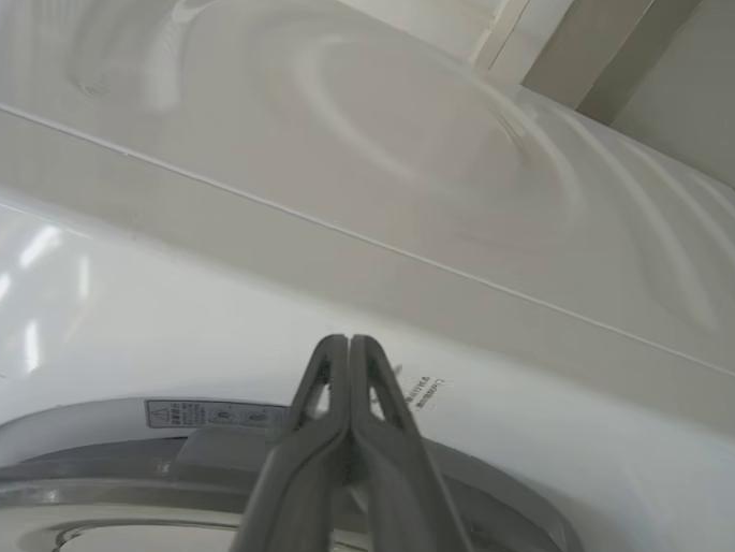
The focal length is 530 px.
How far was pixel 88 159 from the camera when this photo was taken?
215 mm

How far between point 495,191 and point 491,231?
49mm

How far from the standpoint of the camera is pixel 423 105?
40.6 centimetres

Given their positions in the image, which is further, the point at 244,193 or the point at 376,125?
the point at 376,125

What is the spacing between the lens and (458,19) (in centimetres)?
94.5

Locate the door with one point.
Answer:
(2, 513)

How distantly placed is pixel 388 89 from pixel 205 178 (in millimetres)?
211

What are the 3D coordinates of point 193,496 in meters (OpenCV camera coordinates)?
(-0.074, 0.093, 0.225)

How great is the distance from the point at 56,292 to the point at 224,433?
0.329 ft

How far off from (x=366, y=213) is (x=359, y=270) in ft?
0.143

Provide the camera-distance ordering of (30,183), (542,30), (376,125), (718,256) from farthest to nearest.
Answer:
(542,30)
(718,256)
(376,125)
(30,183)

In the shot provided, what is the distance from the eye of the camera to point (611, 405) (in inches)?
9.70

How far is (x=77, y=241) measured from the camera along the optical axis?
0.193 meters

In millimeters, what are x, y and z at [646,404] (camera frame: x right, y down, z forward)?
(127, 58, 254)

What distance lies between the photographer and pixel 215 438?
252mm

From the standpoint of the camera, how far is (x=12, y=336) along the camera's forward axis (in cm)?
22.6

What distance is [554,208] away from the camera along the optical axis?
36.3 centimetres

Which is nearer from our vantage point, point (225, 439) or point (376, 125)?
point (225, 439)
